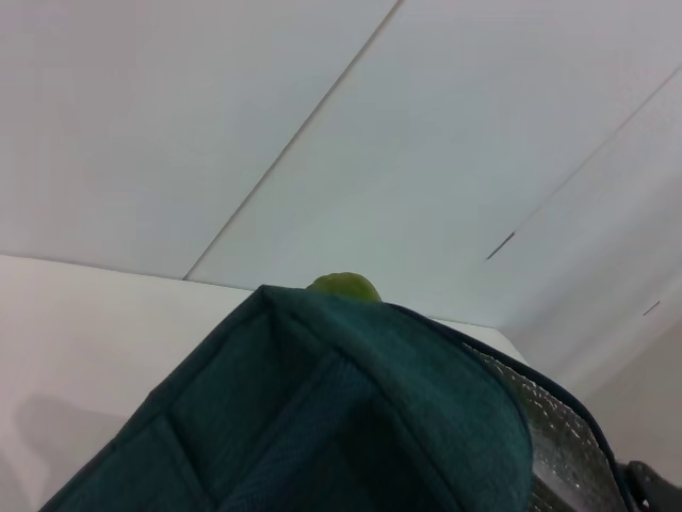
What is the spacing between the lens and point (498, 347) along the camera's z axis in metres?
0.91

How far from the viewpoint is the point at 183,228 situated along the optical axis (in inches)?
18.25

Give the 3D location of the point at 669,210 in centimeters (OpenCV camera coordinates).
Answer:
(48.0, -6.9, 93.9)

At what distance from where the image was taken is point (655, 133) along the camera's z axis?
2.388 ft

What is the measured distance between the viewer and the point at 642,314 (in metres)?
1.30

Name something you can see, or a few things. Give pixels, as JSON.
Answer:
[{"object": "cucumber", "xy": [343, 286]}]

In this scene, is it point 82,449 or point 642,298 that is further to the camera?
point 642,298

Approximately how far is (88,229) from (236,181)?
4.00 inches

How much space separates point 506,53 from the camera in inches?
19.49

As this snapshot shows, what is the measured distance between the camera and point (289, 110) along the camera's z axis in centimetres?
42.8

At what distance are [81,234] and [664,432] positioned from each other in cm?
143.7

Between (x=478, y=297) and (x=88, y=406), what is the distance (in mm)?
579

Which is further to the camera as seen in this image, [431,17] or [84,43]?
[431,17]

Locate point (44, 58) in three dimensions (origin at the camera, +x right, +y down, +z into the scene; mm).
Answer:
(-143, -99, 323)

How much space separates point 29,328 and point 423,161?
12.89 inches

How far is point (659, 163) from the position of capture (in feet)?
2.60

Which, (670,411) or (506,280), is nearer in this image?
(506,280)

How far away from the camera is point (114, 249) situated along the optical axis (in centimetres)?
44.6
